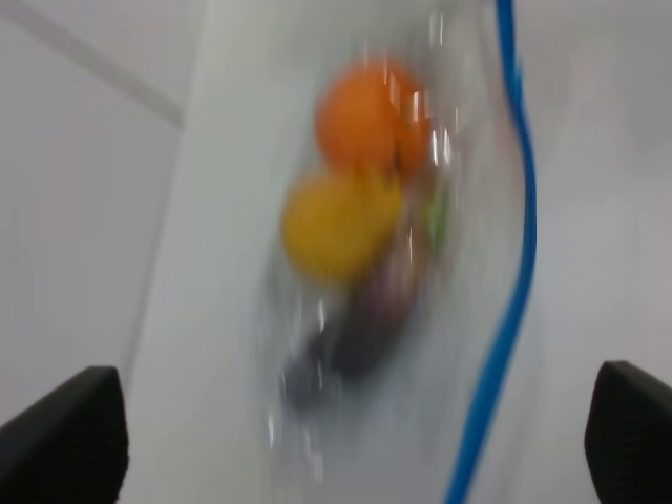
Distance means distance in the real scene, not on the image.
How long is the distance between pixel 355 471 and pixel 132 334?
0.887 feet

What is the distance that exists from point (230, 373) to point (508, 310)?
0.725 ft

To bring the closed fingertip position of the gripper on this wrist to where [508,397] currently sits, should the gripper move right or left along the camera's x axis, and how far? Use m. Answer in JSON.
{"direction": "right", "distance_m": 0.093}

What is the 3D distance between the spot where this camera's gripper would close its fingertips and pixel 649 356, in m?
0.268

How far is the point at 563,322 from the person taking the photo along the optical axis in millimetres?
368

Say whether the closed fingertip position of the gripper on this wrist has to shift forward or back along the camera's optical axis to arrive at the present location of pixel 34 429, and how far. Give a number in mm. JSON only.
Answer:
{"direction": "back", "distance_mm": 28}

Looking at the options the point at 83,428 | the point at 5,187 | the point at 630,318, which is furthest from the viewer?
the point at 5,187

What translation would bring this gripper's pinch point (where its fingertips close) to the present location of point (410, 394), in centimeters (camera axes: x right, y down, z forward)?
(4.0, 5.7, 27.8)

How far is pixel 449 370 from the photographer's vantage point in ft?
1.289

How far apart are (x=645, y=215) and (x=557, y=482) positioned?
15.6cm

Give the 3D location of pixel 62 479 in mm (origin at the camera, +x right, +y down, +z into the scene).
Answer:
(-43, 34, 99)

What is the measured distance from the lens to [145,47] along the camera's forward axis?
2.005 ft

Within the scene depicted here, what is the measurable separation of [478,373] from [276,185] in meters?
0.246

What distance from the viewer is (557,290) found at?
1.234ft

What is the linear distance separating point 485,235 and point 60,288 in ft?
1.146

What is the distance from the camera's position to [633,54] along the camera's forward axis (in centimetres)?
40.4

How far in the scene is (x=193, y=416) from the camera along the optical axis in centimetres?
49.6

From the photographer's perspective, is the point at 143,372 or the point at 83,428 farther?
the point at 143,372

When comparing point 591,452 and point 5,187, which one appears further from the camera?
point 5,187

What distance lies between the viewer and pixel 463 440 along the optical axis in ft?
1.237

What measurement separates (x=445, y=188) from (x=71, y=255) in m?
0.320

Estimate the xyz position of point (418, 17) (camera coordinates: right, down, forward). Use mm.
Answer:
(61, -191, 513)

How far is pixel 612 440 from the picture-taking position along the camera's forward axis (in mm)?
114

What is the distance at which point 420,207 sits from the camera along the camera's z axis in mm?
415

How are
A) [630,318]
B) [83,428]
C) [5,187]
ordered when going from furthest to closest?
[5,187], [630,318], [83,428]

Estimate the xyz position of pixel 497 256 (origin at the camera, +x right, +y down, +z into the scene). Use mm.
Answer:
(98, 0, 402)
